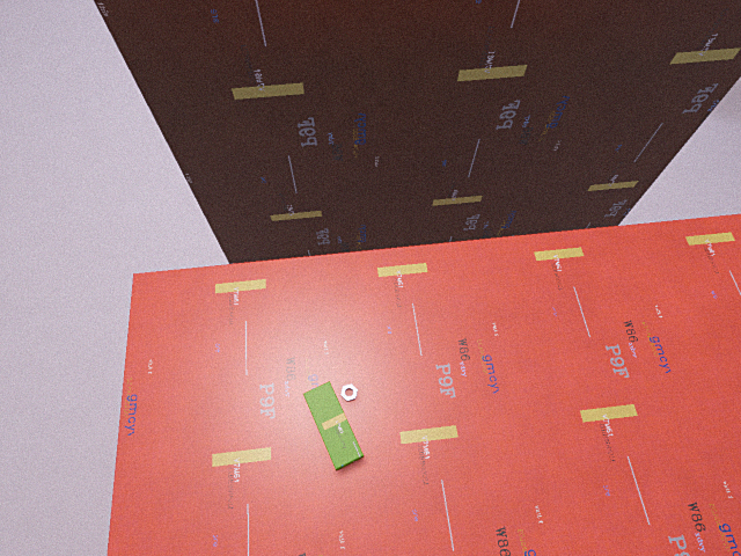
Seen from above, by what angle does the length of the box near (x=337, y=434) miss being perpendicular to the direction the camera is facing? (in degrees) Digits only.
64
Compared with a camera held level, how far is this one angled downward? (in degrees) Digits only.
64
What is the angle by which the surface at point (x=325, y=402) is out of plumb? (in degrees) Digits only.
90
